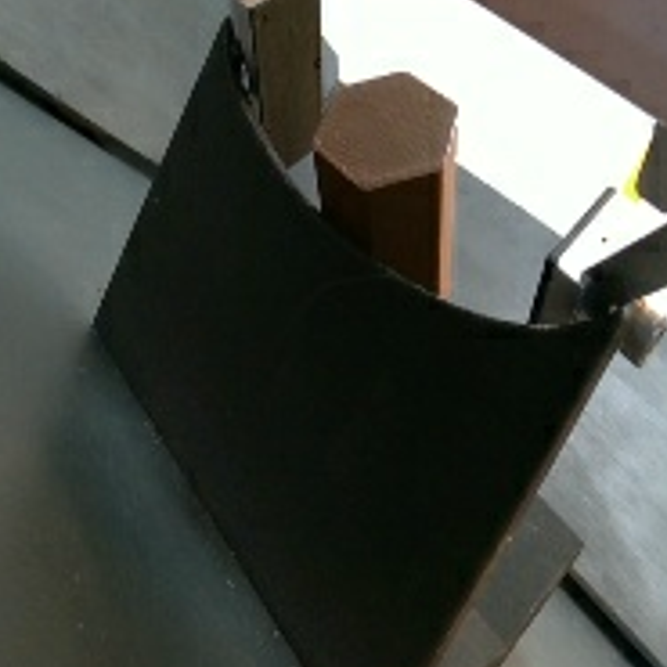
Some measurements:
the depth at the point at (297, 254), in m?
0.128
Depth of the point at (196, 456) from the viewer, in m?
0.136
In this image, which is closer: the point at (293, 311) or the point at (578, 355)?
point at (578, 355)
